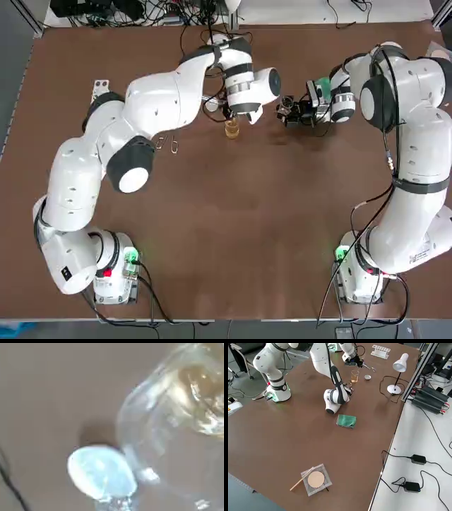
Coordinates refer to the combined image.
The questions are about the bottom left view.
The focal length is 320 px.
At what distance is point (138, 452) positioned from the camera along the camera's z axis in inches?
6.40

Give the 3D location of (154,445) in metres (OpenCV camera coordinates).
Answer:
(0.023, 0.010, 0.173)

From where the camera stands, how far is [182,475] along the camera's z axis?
0.170 metres

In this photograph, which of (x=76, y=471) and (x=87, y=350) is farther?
(x=76, y=471)

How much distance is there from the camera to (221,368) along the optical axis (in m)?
0.122

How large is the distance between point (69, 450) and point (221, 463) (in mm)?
188

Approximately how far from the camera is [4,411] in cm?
33.4

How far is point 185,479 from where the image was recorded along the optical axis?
0.169 metres

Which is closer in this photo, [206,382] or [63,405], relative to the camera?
[206,382]

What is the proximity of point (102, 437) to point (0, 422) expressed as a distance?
119mm

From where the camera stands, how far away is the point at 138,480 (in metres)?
0.312

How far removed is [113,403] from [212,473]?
12.3 centimetres

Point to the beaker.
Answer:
(222, 409)

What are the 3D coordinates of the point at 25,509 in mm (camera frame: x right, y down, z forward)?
(-118, 112, 435)

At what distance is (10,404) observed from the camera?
1.067ft

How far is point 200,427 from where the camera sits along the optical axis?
199 mm

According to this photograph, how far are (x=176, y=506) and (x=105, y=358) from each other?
16.1 centimetres
